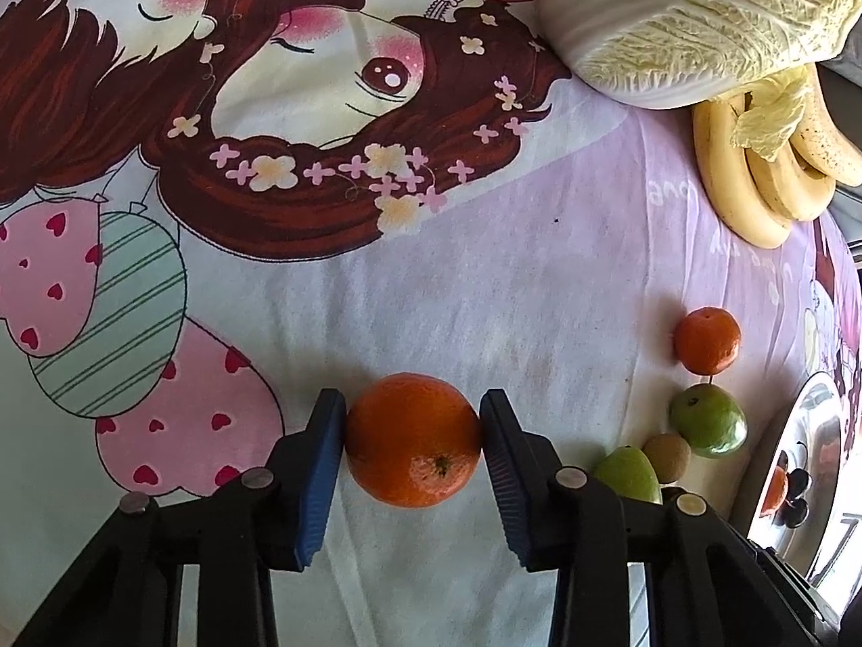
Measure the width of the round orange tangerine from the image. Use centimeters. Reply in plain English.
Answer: The true width of the round orange tangerine is 3.7 cm.
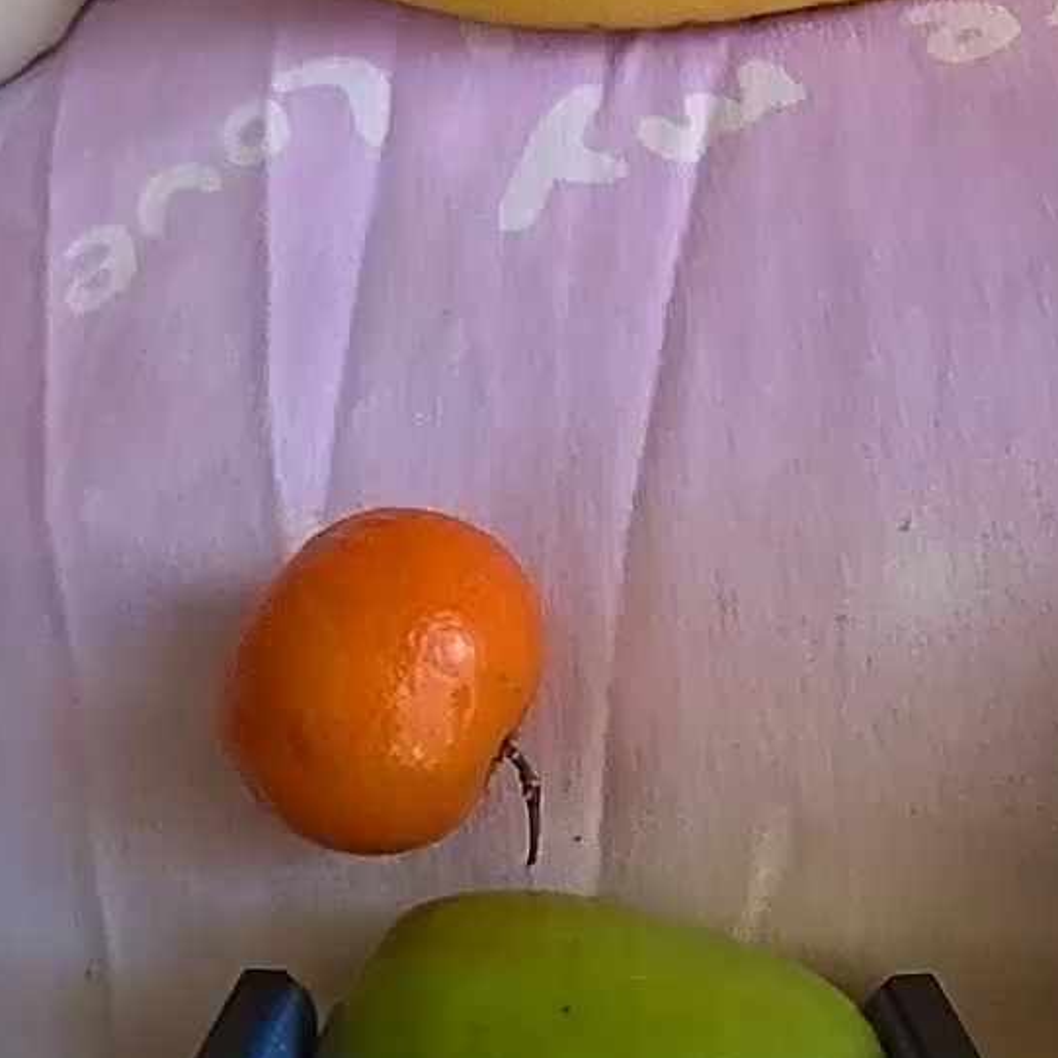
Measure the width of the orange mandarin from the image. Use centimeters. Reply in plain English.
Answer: The true width of the orange mandarin is 3.0 cm.
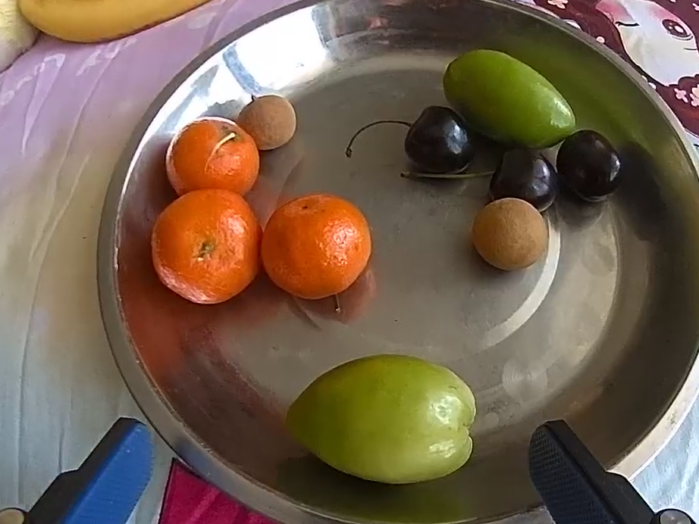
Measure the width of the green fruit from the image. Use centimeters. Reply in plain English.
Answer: The true width of the green fruit is 3.5 cm.
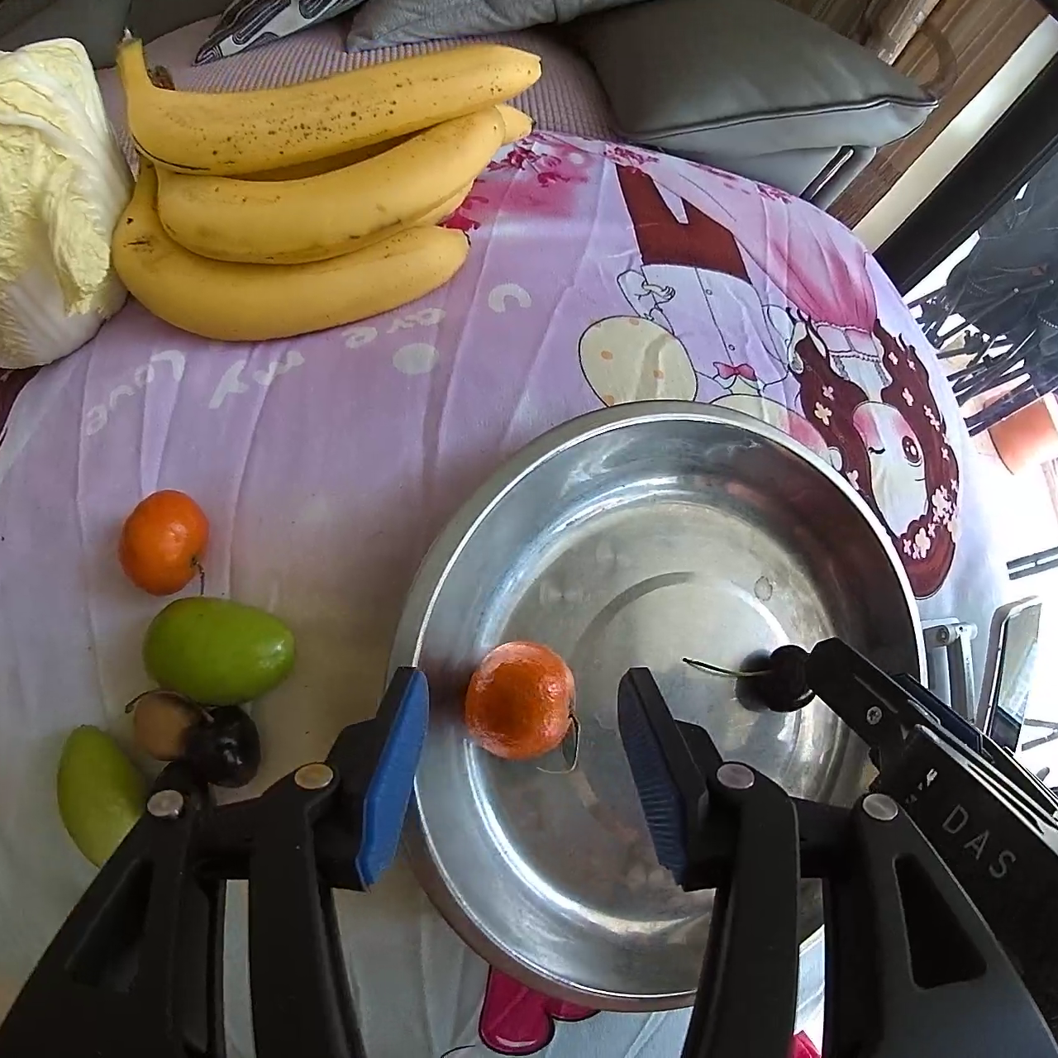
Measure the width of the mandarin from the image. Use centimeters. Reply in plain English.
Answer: The true width of the mandarin is 3.3 cm.
